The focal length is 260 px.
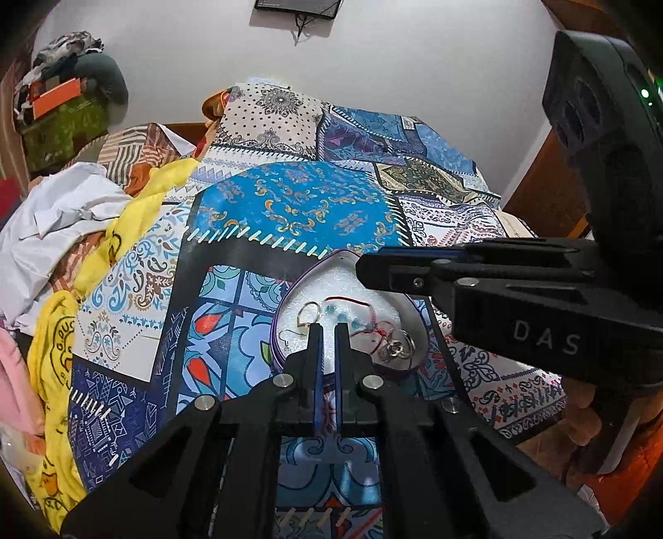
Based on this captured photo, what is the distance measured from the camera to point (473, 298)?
0.063 m

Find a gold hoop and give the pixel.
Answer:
(310, 312)

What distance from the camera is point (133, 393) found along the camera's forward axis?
129 millimetres

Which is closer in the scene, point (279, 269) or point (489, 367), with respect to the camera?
point (489, 367)

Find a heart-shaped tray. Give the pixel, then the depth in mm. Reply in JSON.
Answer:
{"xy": [285, 303], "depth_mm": 159}

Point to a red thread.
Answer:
(352, 299)

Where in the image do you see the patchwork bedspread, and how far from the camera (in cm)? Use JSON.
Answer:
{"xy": [289, 207], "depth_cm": 23.9}

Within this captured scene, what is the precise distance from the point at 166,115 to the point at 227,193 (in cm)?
140.6

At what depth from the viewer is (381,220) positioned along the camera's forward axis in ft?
0.900

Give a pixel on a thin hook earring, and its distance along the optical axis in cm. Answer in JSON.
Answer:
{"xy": [281, 331], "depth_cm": 14.8}

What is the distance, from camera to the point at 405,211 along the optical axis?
0.985 feet

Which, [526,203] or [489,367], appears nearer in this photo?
[489,367]

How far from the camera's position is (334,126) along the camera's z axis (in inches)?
21.43

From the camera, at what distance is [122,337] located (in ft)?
0.496

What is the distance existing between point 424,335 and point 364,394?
0.099 m

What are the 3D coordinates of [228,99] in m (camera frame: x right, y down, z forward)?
(-0.228, -0.370, 0.438)

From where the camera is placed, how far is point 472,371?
14.8 cm

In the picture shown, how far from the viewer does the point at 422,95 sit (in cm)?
120.5

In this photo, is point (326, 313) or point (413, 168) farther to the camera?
point (413, 168)

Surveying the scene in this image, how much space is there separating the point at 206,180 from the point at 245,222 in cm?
24.8

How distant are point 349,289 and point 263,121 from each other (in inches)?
17.46

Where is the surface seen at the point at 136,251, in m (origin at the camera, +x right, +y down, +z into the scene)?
(-0.171, -0.014, 0.174)
